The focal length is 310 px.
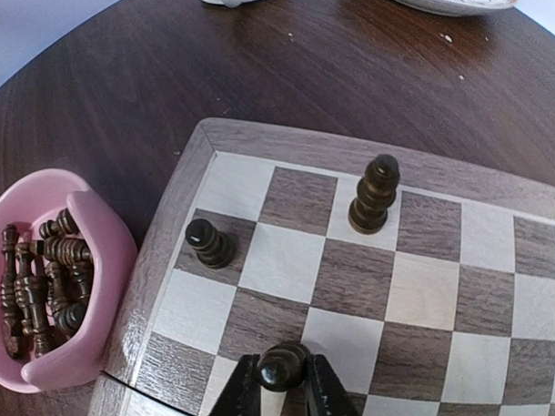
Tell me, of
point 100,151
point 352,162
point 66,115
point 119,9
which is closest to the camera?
point 352,162

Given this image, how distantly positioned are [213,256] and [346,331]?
0.060 metres

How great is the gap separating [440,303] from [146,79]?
10.20 inches

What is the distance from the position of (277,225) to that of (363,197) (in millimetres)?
42

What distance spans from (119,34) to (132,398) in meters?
0.344

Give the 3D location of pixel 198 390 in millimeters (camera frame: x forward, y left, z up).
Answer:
(106, 31, -73)

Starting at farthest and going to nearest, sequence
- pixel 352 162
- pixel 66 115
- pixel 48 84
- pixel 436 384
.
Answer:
pixel 48 84 > pixel 66 115 > pixel 352 162 > pixel 436 384

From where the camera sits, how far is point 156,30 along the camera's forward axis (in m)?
0.265

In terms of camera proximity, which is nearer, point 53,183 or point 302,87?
point 53,183

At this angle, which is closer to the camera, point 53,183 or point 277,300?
point 277,300

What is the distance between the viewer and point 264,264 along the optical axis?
12.7 centimetres

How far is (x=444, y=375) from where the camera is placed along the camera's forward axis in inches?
3.85

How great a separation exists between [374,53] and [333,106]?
7.0cm

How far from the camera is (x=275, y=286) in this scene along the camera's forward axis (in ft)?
0.402

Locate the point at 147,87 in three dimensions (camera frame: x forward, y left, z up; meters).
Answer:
(0.223, 0.105, 0.097)

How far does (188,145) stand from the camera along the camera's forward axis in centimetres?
15.9

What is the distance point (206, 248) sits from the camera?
0.362ft

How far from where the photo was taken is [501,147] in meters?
0.166

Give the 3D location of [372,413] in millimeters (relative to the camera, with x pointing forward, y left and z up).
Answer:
(96, -36, -78)

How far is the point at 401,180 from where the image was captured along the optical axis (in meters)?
0.137

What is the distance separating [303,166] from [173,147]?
95 mm

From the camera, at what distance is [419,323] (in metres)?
0.109

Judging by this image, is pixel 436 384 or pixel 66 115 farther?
pixel 66 115
